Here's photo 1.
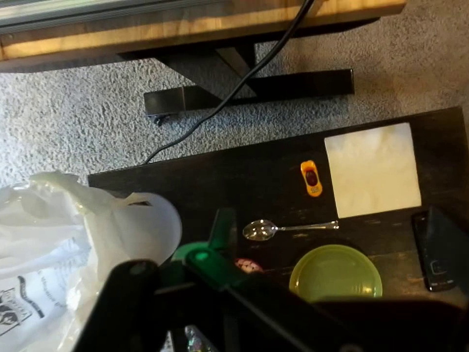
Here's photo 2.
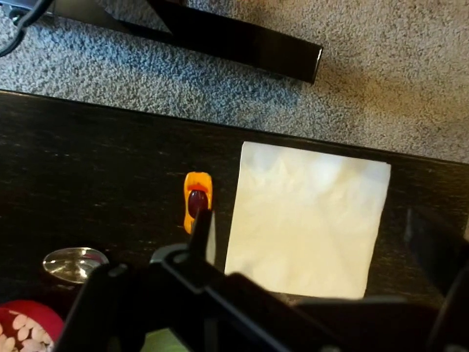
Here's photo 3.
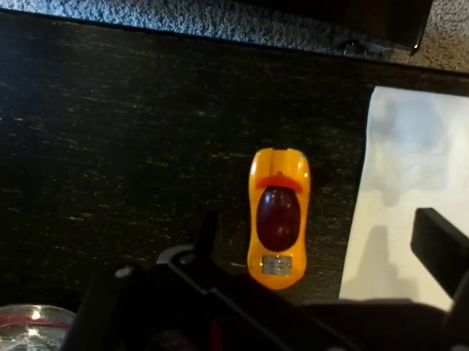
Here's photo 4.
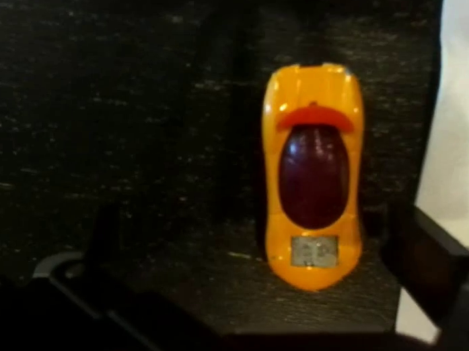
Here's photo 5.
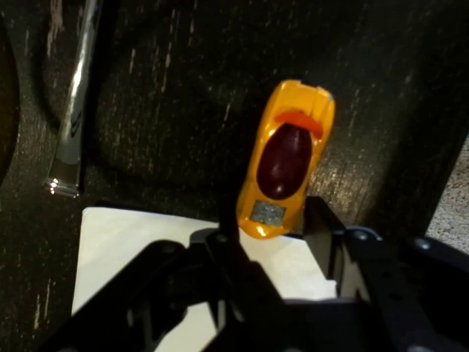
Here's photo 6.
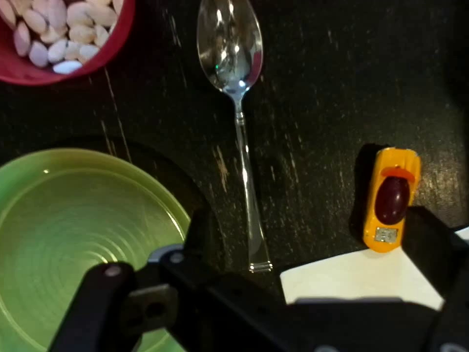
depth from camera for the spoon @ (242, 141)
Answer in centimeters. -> 25.1 cm
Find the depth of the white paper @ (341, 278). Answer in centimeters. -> 26.0 cm
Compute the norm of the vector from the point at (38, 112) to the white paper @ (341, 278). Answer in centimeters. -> 25.0 cm
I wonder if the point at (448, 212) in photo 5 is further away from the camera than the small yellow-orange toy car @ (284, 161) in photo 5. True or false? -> true
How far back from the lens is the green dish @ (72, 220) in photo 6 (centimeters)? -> 26.8 cm
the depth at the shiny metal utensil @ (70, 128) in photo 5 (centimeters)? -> 15.8 cm
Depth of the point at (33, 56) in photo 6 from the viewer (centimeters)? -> 24.9 cm
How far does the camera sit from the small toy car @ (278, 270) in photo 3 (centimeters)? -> 17.6 cm
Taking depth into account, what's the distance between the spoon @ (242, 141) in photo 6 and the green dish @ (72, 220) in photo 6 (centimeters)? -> 13.9 cm
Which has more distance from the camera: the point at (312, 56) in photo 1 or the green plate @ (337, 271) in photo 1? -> the point at (312, 56) in photo 1
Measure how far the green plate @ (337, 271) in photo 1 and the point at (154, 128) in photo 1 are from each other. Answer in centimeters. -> 79.8 cm
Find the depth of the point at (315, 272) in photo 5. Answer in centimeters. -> 19.6 cm
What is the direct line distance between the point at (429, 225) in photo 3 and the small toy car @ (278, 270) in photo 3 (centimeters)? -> 7.1 cm
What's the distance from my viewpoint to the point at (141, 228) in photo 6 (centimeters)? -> 26.5 cm
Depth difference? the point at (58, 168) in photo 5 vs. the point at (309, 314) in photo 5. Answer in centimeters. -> 7.1 cm
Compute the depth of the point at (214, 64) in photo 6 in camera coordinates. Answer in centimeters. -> 23.4 cm
